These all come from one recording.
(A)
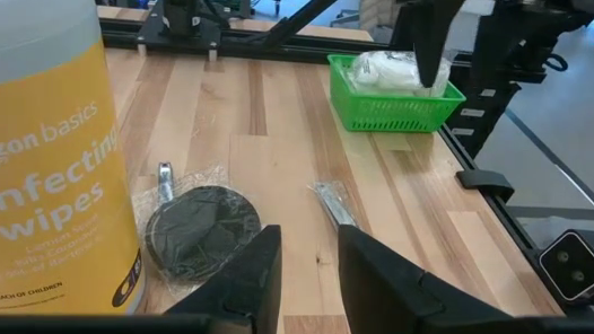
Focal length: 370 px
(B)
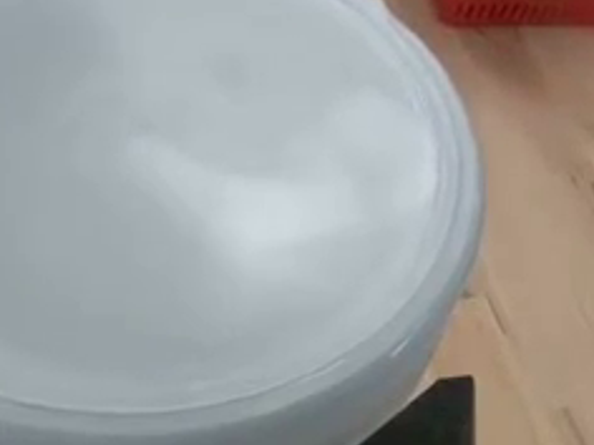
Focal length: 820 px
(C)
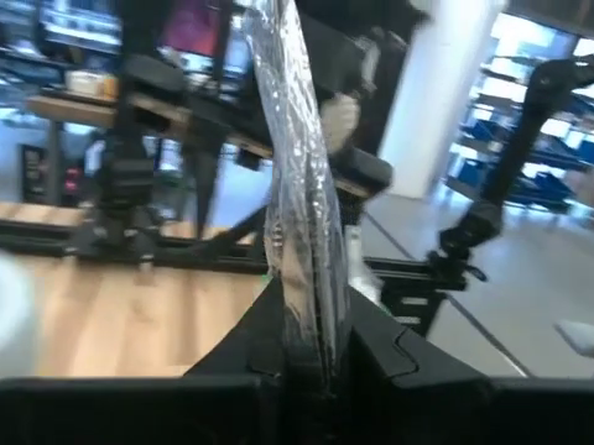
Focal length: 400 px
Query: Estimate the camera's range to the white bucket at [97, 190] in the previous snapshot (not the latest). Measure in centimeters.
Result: Approximately 13 cm.
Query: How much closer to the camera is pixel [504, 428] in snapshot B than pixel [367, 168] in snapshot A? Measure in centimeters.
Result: 8 cm.
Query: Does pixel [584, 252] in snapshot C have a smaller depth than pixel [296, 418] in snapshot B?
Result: No.
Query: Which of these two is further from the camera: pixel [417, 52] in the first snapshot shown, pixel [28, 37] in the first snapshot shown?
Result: Pixel [417, 52] in the first snapshot shown.
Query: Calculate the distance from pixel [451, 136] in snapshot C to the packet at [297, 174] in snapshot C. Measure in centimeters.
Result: Approximately 447 cm.
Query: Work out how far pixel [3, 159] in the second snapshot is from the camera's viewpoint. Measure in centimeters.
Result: Approximately 13 cm.
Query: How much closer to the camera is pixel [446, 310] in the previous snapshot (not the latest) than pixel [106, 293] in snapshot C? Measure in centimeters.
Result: 39 cm.
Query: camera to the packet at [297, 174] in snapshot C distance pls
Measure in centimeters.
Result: Approximately 8 cm.
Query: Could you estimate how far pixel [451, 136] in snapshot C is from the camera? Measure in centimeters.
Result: Approximately 418 cm.
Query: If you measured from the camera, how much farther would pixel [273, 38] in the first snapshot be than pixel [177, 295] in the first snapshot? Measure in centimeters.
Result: Approximately 33 cm.
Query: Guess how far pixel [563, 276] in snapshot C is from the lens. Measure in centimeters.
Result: Approximately 351 cm.
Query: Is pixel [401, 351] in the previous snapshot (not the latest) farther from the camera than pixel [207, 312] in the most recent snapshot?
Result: No.
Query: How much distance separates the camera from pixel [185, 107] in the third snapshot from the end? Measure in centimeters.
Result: Approximately 46 cm.
